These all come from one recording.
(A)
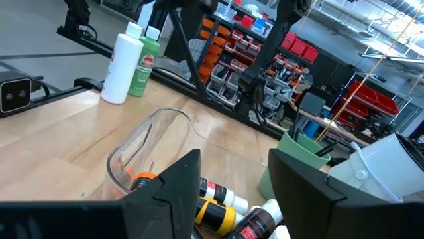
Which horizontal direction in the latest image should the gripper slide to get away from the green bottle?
Right
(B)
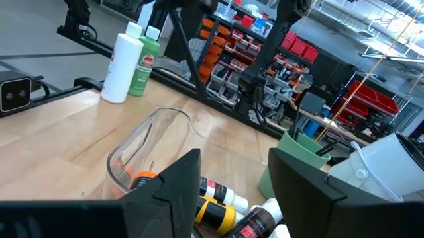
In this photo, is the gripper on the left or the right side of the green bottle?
Right
